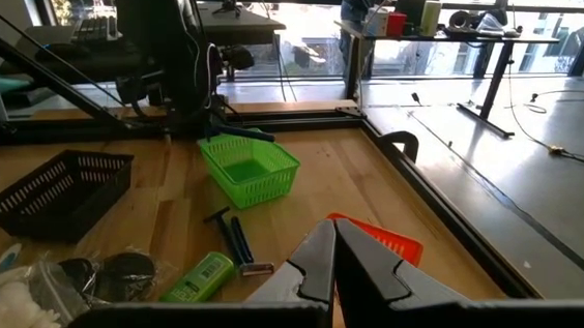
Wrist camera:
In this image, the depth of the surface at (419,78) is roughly 371 centimeters.
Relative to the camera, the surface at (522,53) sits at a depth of 380 centimeters.
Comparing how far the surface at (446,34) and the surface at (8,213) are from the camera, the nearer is the surface at (8,213).
